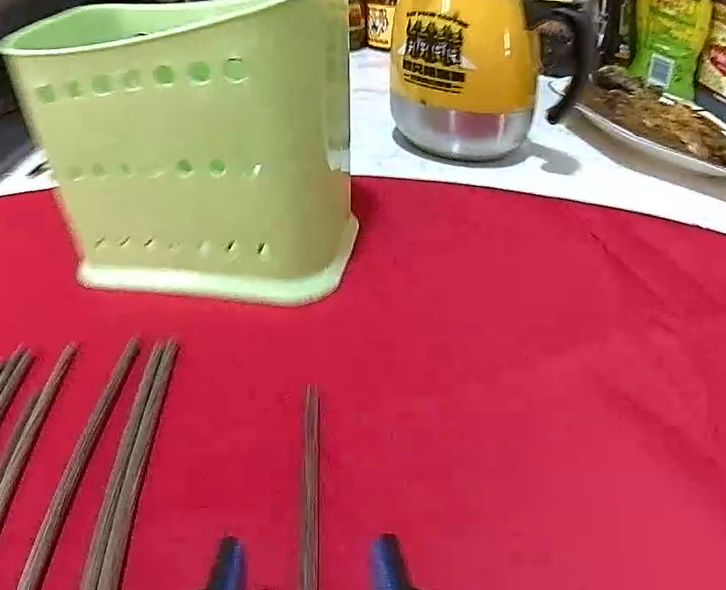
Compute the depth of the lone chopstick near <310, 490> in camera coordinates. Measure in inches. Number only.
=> 6.6
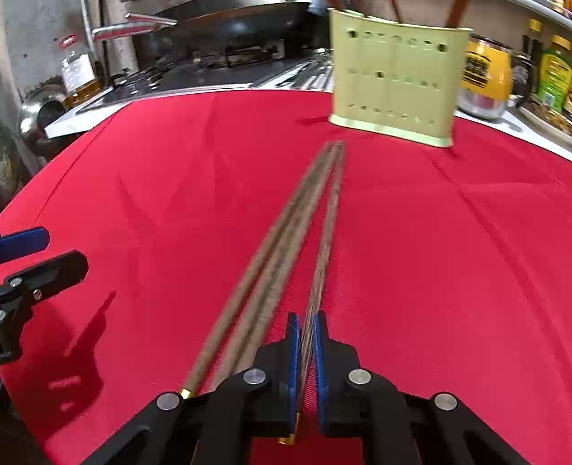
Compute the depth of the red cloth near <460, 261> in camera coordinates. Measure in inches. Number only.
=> 5.9
